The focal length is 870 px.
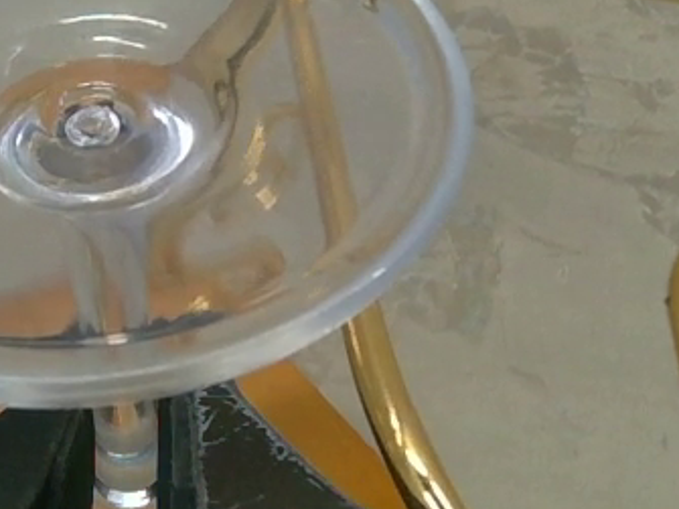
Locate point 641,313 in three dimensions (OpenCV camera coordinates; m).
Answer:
(0.154, 0.030, 0.488)

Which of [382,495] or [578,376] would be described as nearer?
[382,495]

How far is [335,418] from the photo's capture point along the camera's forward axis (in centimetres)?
40.5

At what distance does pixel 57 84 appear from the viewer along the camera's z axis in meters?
0.132

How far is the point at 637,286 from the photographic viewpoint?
0.495 meters

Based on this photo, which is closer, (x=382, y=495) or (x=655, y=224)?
(x=382, y=495)

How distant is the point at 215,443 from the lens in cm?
9.6

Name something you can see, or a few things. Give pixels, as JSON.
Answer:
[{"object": "wine glass", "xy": [78, 134]}]

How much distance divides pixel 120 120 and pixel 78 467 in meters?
0.058

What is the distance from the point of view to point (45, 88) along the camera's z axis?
13.1 centimetres

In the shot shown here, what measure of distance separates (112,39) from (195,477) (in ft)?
0.263

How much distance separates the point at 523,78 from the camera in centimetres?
54.9

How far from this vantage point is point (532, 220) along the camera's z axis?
502mm

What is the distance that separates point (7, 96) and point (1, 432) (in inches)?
2.28

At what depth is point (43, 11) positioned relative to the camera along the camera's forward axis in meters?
0.137

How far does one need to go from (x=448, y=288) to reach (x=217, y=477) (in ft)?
1.281

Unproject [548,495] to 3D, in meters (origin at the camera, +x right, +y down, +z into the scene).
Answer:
(0.094, 0.111, 0.431)

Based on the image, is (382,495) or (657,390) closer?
(382,495)
